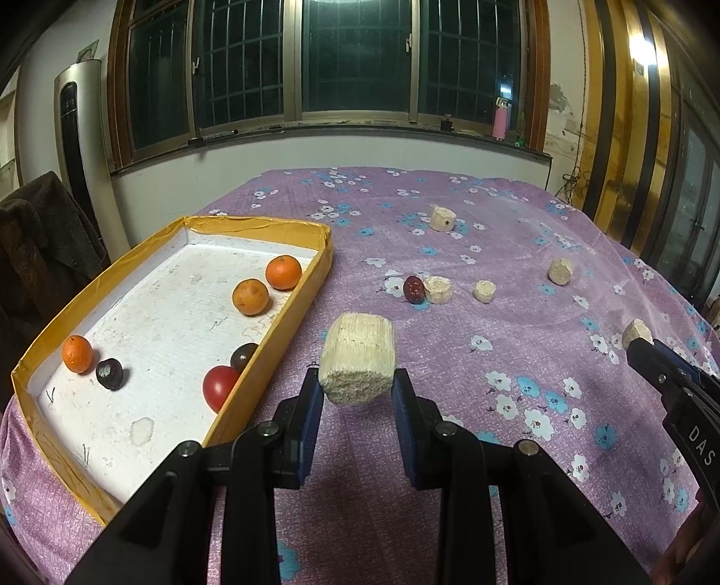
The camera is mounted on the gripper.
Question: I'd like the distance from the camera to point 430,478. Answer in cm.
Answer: 6.3 cm

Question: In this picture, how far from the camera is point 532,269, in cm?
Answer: 29.5 cm

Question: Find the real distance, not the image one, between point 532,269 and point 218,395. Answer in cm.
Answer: 34.9 cm

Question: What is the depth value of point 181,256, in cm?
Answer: 29.9 cm

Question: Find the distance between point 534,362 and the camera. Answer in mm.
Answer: 186 mm

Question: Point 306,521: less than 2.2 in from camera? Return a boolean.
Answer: false

